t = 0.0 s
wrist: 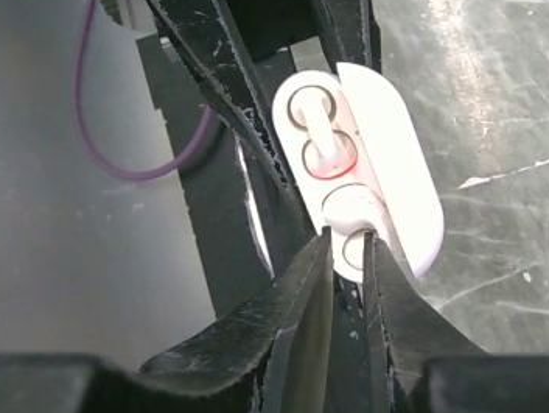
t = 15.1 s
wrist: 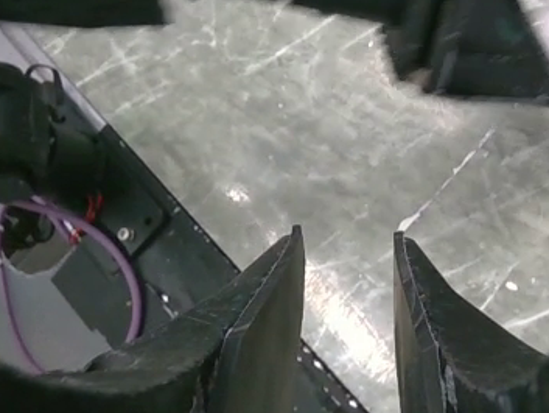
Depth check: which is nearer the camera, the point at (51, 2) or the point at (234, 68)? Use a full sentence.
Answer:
Between the point at (51, 2) and the point at (234, 68), the lens is nearest to the point at (51, 2).
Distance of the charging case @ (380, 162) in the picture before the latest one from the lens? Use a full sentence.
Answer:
The depth of the charging case @ (380, 162) in the picture before the latest one is 0.171 m.
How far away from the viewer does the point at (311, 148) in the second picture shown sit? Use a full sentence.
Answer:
The z-distance from the camera to the point at (311, 148) in the second picture shown is 0.493 m.
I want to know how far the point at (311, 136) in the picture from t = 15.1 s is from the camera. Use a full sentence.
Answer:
The point at (311, 136) in the picture from t = 15.1 s sits 0.495 m from the camera.
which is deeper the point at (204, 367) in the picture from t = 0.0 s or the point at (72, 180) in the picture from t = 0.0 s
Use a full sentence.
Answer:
Measured from the camera, the farther of the point at (204, 367) in the picture from t = 0.0 s and the point at (72, 180) in the picture from t = 0.0 s is the point at (72, 180) in the picture from t = 0.0 s.
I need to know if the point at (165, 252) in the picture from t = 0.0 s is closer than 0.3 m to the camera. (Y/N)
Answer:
N
